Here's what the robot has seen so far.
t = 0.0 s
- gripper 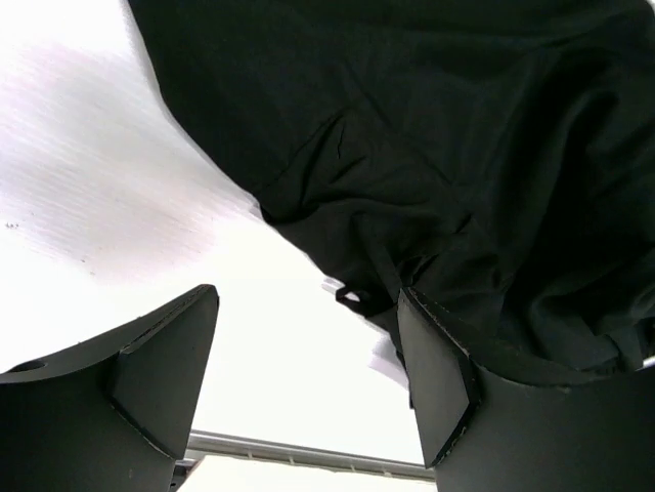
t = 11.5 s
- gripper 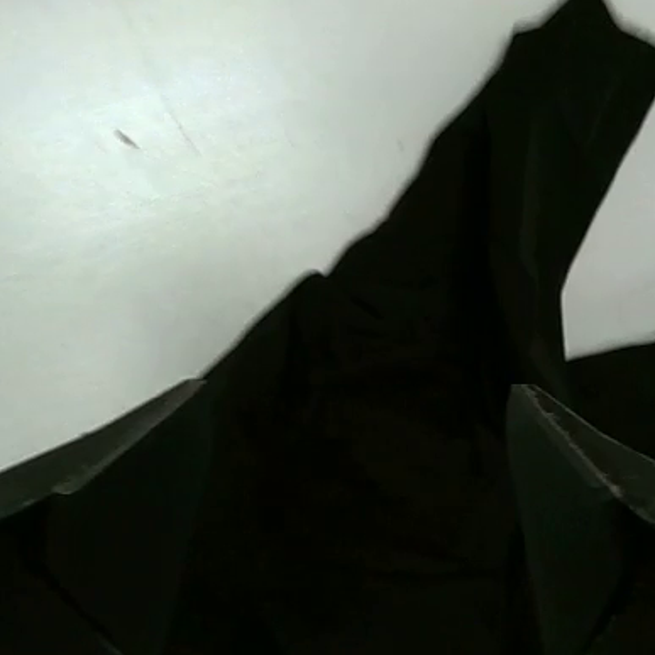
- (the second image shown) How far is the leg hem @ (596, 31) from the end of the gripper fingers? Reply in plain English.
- 0.340m in a straight line.
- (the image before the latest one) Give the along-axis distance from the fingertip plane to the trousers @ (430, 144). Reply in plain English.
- 0.130m forward.
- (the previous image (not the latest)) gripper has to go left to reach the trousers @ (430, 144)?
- No
